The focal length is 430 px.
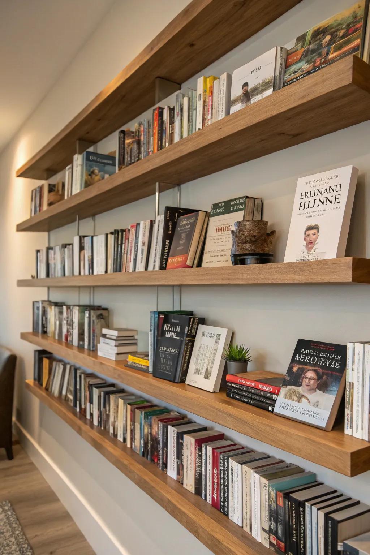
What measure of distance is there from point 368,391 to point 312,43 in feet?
2.64

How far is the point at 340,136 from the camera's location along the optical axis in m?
1.12

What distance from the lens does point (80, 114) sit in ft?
7.17

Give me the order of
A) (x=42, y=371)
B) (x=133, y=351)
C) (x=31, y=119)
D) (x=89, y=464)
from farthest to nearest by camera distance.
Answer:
(x=31, y=119)
(x=42, y=371)
(x=89, y=464)
(x=133, y=351)

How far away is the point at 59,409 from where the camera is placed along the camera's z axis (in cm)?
247

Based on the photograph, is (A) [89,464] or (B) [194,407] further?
(A) [89,464]

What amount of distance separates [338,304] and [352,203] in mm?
271

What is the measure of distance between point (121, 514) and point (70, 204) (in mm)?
1566

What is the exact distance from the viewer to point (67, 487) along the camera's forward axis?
9.07 feet

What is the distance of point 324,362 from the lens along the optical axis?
101 centimetres

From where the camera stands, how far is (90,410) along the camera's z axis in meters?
2.24

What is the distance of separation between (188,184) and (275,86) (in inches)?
25.7

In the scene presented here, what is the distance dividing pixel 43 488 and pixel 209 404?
2434mm

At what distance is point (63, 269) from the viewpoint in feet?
8.89

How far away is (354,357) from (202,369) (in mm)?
583

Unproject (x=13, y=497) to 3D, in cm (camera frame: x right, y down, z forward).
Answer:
(-115, 147, 290)

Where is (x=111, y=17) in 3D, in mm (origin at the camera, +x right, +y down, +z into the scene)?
(-398, -1410, 2342)

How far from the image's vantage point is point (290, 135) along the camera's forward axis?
1165mm

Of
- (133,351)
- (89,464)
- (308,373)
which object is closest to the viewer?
(308,373)

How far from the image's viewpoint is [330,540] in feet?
3.05

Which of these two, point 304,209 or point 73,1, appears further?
point 73,1

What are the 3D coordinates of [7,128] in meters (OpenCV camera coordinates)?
(-1.72, -1.44, 4.18)

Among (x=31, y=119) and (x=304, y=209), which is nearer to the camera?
(x=304, y=209)
